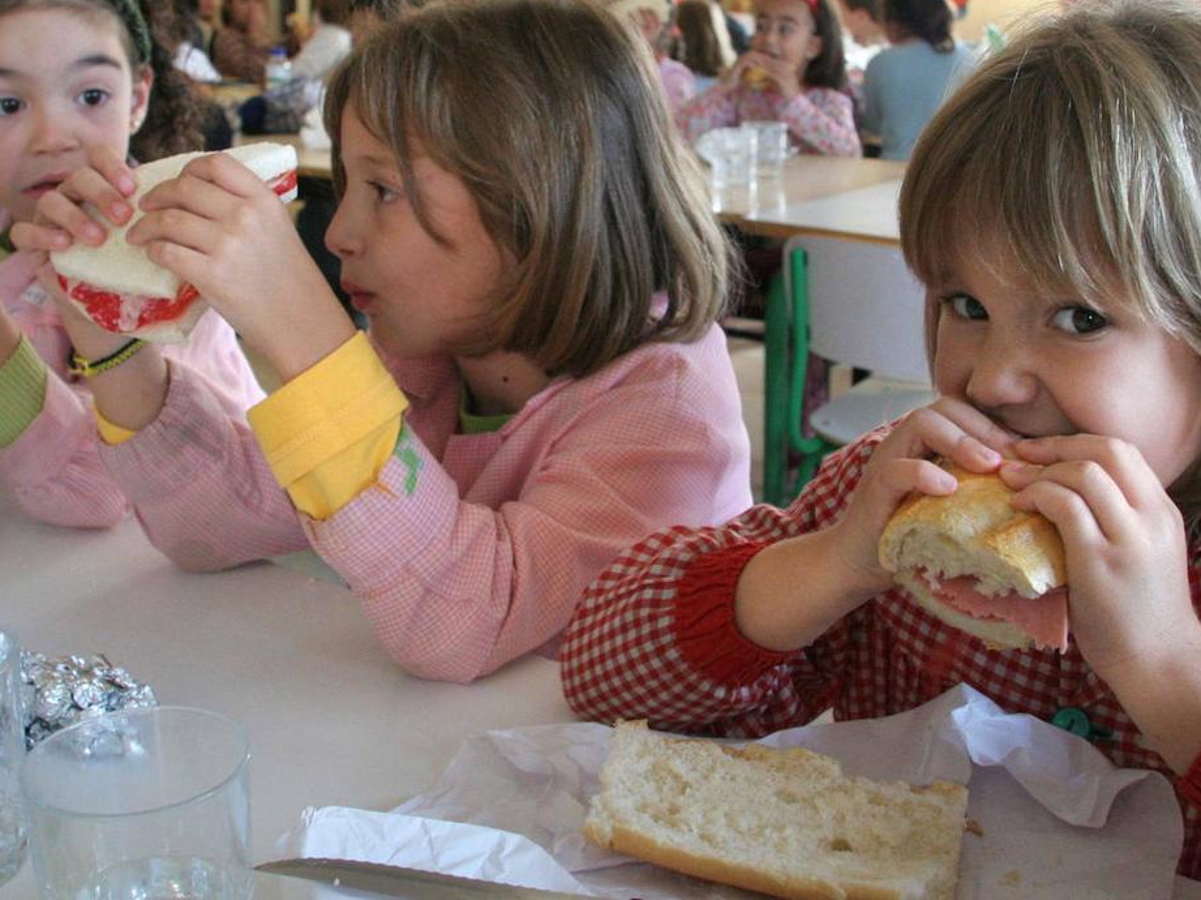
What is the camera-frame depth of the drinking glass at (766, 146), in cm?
424.6
